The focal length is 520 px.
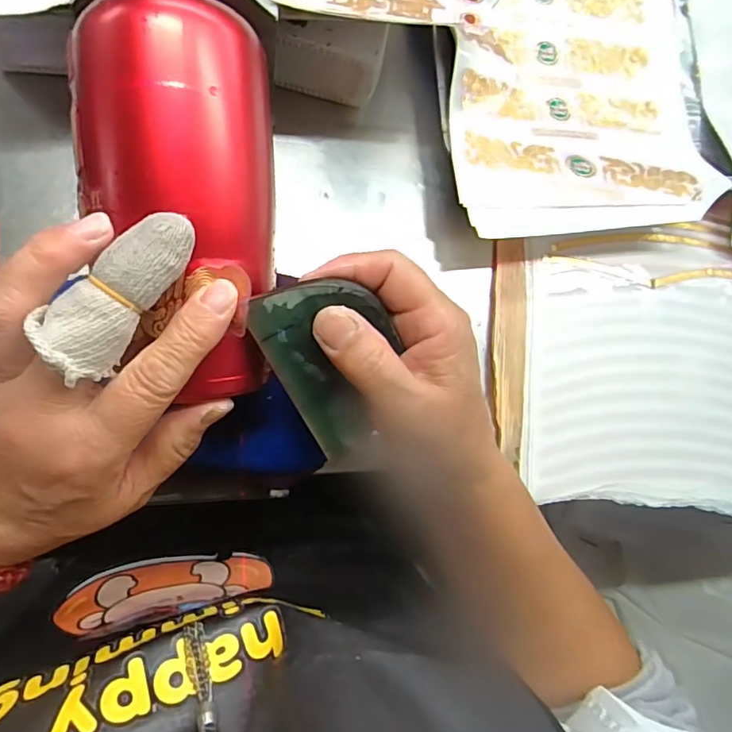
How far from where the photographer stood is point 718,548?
1.010 meters

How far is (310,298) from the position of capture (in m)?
0.214

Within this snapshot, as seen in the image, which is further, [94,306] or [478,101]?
[478,101]

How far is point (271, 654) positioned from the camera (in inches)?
8.43

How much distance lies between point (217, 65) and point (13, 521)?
0.203 m

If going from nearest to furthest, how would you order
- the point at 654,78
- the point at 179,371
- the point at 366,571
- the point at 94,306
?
the point at 94,306, the point at 179,371, the point at 366,571, the point at 654,78

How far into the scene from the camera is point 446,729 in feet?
0.625

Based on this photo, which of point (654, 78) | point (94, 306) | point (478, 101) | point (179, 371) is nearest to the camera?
point (94, 306)

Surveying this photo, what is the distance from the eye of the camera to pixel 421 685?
20.2cm

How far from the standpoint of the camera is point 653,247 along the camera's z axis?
1.309 ft

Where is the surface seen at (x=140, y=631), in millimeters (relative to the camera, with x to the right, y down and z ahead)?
(-105, 121, 234)

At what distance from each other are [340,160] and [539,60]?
0.576 feet

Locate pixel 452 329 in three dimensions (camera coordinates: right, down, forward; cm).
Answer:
(3.6, -1.7, 22.7)

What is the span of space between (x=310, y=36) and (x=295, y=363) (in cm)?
21.6

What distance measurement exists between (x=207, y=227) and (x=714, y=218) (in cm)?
39.4

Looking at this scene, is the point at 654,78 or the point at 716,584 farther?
the point at 716,584

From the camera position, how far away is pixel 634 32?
0.419 metres

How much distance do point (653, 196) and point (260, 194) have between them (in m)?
0.287

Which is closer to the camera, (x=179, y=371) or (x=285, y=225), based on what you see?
(x=179, y=371)

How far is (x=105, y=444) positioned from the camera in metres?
0.180

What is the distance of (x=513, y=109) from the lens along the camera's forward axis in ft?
1.238

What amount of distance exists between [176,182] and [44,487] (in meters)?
0.130

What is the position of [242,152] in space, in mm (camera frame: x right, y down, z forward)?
(-56, -94, 221)
